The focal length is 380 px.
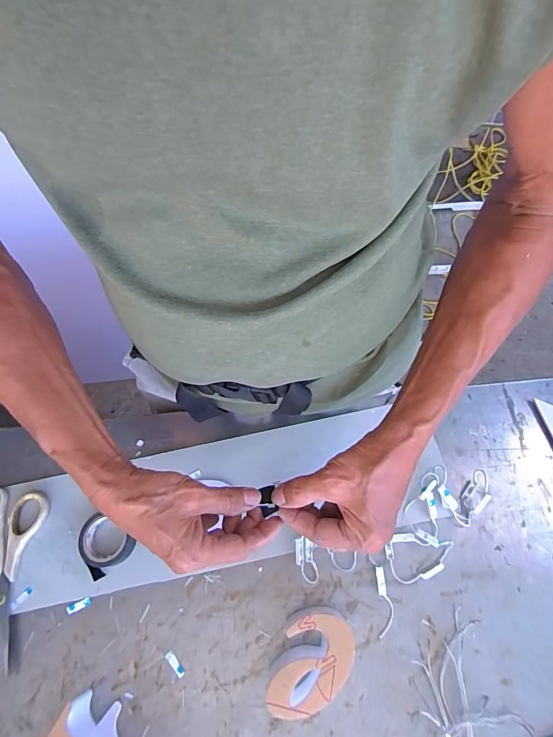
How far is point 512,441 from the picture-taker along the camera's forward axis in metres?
0.464

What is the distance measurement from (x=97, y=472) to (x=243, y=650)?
24.7cm

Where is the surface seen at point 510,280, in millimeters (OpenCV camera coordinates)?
(181, -68, 297)

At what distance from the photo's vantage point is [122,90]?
16.9 cm

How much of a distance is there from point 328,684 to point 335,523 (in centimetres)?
15.7

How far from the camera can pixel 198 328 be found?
282mm

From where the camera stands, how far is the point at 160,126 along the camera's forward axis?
18.2 centimetres

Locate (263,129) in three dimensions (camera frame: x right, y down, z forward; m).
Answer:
(-0.006, -0.112, 0.181)

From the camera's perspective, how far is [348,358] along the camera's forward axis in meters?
0.319

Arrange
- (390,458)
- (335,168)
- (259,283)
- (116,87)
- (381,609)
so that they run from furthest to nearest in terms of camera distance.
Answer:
(381,609) > (390,458) > (259,283) > (335,168) > (116,87)

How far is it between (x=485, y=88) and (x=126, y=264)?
0.232m

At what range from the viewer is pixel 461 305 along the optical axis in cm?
31.9

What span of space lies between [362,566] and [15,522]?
395 millimetres

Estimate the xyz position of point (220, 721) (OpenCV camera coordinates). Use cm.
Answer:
(-5.4, 33.9, 36.9)

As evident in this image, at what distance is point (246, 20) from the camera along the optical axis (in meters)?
0.142

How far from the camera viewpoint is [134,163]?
202mm

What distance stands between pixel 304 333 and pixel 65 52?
196mm

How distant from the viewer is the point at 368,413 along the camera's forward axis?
0.484m

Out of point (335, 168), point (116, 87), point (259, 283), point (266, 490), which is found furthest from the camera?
point (266, 490)

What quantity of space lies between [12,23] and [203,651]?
48.9cm

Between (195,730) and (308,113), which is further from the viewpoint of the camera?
(195,730)

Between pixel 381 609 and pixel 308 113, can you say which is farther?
pixel 381 609

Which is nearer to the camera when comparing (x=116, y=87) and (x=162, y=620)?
(x=116, y=87)
